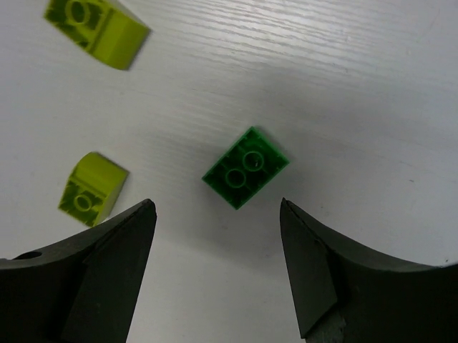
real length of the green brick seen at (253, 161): 5 cm
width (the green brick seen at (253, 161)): 3 cm
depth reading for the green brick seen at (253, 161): 18 cm
